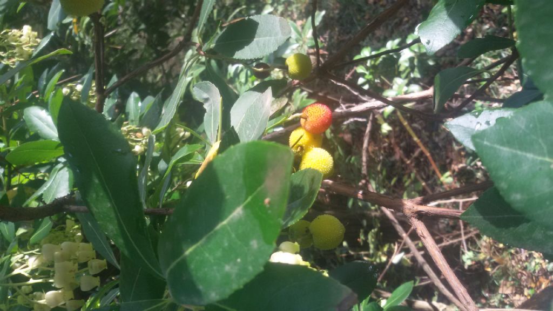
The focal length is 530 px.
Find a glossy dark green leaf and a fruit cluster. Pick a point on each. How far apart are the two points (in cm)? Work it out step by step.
Glossy dark green leaf: pixel (106, 179), depth ≈ 21.5 cm
Fruit cluster: pixel (313, 139), depth ≈ 34.9 cm
Offset in the image plane ≈ 9.5 cm
Depth offset = 34.9 − 21.5 = 13.4 cm
Total distance = √(offset in the image plane² + depth offset²) = √(9.5² + 13.4²) = 16.4 cm
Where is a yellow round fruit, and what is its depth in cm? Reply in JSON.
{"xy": [326, 231], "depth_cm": 30.2}
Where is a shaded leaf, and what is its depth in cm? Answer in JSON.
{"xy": [227, 223], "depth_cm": 18.0}
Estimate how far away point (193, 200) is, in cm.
18.8
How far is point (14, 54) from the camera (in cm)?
36.1
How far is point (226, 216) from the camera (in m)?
0.180
